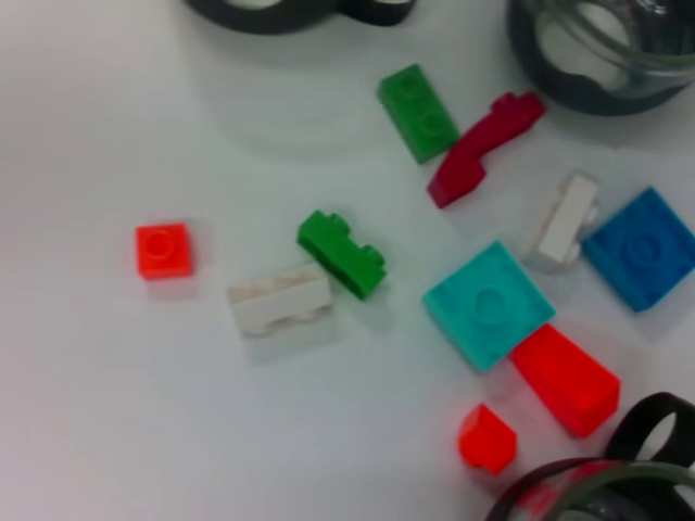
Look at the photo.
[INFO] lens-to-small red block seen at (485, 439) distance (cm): 20.6
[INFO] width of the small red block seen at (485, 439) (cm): 1.9
